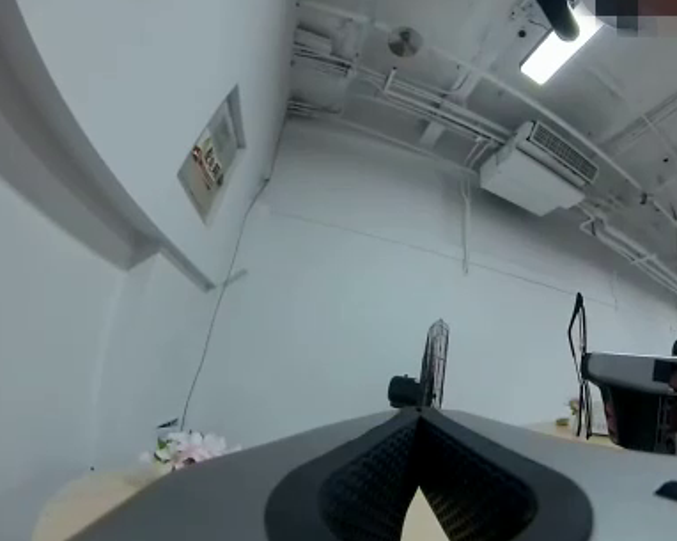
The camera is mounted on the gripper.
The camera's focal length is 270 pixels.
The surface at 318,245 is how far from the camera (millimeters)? 2007 mm, roughly.
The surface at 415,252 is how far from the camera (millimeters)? 2115 mm, roughly.
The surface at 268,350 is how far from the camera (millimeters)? 1733 mm, roughly.
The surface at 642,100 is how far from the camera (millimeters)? 1088 mm, roughly.
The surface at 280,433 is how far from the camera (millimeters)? 1590 mm, roughly.
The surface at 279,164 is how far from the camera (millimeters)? 2129 mm, roughly.
